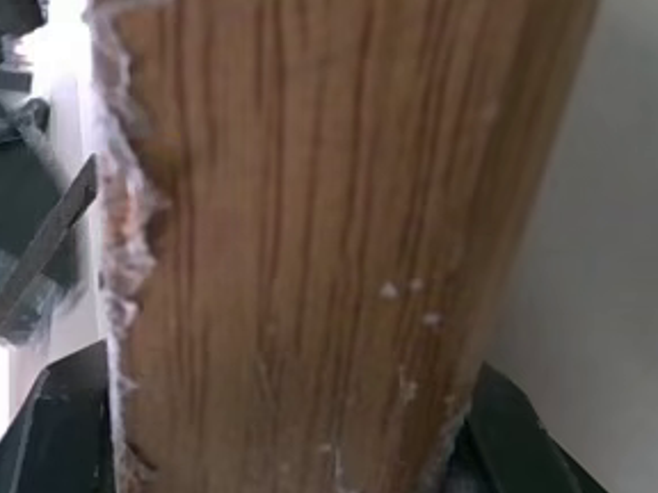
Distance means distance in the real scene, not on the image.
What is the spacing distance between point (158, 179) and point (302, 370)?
0.056ft

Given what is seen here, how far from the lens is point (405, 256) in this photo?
0.062 meters

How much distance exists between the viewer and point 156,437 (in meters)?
0.064

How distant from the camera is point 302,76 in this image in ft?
0.188

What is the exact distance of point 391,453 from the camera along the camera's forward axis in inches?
2.70

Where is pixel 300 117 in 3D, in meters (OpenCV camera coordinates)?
(-0.002, -0.008, 0.058)

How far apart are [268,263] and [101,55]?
0.056 ft

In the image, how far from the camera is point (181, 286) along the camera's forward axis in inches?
2.35

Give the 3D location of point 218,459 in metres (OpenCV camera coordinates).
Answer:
(-0.008, 0.016, 0.067)

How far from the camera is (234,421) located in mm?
65

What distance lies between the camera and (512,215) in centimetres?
6.3

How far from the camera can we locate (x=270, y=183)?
0.058 metres

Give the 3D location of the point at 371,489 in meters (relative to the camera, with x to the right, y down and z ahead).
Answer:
(0.003, 0.019, 0.070)

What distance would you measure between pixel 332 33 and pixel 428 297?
0.061 feet

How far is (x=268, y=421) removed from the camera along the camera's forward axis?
6.5 centimetres

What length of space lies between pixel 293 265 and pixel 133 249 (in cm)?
1.1

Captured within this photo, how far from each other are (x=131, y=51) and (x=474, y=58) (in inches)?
0.84
